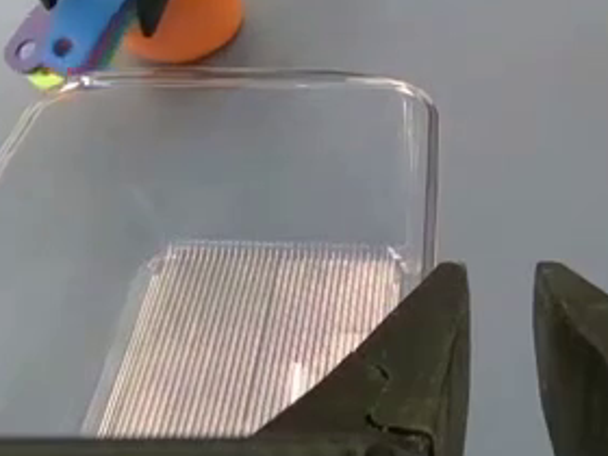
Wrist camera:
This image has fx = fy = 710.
If you stretched a string from the spot at (500,385) straight to the spot at (20,235), how long would it be, in millimetres? Use a full sentence.
Answer: The distance separating the spot at (500,385) and the spot at (20,235) is roughly 193 mm.
Estimate the camera's range to the spot at (127,114). Give it in millimetres. Use a full sentence.
Answer: In camera coordinates, the spot at (127,114) has a depth of 296 mm.
Measure how far the spot at (190,185) and the spot at (294,444) are from each other. Give it in millimetres. Use a full sentence.
Answer: The estimated distance from the spot at (294,444) to the spot at (190,185) is 297 mm.
Next: the spot at (190,185) or the spot at (20,235), which is closer to the camera? Use a full sentence.
Answer: Looking at the spot at (190,185) and the spot at (20,235), the camera sits closer to the spot at (20,235).
If I'm looking through this camera, how far away is the spot at (500,385), in millimetres? Use a full sentence.
Answer: The z-distance from the camera to the spot at (500,385) is 289 mm.
What distance is there between the spot at (326,209) and the spot at (231,324), in millimetres? Use a full sentence.
Answer: The actual distance between the spot at (326,209) and the spot at (231,324) is close to 65 mm.
